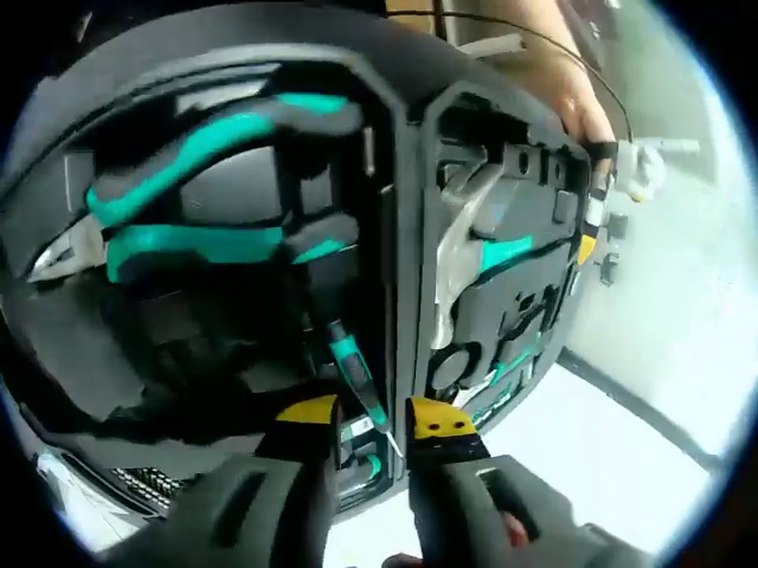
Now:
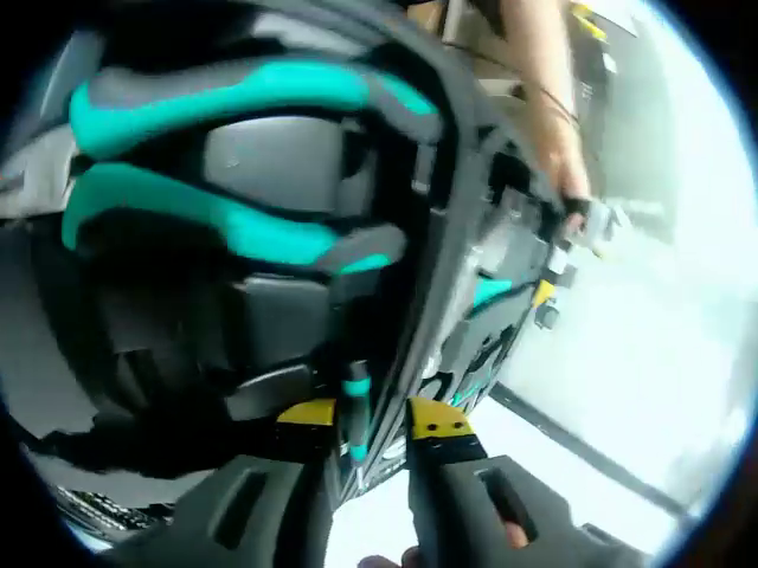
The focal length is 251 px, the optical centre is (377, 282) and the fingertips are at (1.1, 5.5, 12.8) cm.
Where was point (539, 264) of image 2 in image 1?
[569, 217]
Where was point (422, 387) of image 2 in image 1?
[439, 361]
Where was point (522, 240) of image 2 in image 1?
[533, 195]
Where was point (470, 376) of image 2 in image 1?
[510, 345]
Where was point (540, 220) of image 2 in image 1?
[563, 170]
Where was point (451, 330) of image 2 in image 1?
[455, 299]
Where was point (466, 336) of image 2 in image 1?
[480, 303]
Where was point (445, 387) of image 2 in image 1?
[476, 359]
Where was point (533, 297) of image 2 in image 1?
[573, 254]
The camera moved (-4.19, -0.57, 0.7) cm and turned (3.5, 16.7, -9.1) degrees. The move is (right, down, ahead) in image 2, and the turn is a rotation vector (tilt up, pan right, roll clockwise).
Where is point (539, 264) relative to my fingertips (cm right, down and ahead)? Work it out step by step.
In image 1: (569, 217)
Lens distortion: too large to triangulate
Depth by eye ≈ 25.0 cm
Right of the camera ≈ 19.1 cm
Down from the camera ≈ -2.2 cm
From the fingertips = (right, down, depth) − fingertips = (19.1, -2.2, 25.0) − (1.1, 5.5, 12.8) = (18.0, -7.7, 12.2) cm
Would the fingertips close on that exact spot? no
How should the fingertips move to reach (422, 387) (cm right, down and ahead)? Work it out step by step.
In image 1: (439, 361)
Lens distortion: small
Corrected for the turn = (439, 361) rotated by (-3.5, -16.7, 9.1) degrees = (351, 379)
Parallax in x = 351 − 422 = -71 px
Pixels from centre = 351 − 377 = -26 px
Depth = (focal length × move right − pixels from centre × move ahead) / parallax = (251 × (-4.19) − (-26) × 0.7) / (-71) = (-1051.69 − (-18.2)) / (-71) = -1033.49 / (-71) = 14.6 cm
Right of the camera ≈ 2.8 cm
Down from the camera ≈ 6.5 cm
From the fingertips = (right, down, depth) − fingertips = (2.8, 6.5, 14.6) − (1.1, 5.5, 12.8) = (1.7, 1.0, 1.8) cm
Would the fingertips close on that exact spot? no
